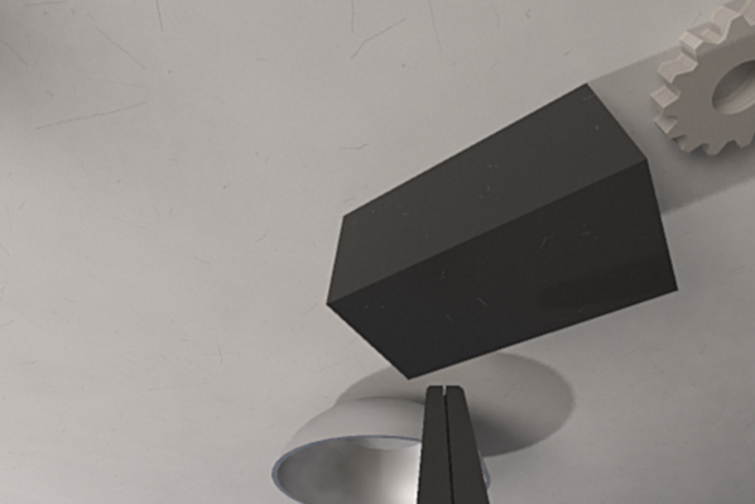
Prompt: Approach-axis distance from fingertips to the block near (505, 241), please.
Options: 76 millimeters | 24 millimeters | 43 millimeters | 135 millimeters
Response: 24 millimeters

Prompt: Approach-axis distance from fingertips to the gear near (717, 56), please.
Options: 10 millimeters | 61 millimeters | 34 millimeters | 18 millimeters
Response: 61 millimeters

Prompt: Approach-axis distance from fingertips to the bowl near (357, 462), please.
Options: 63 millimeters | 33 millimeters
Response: 63 millimeters

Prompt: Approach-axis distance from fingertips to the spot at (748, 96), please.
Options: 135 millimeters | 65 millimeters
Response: 65 millimeters

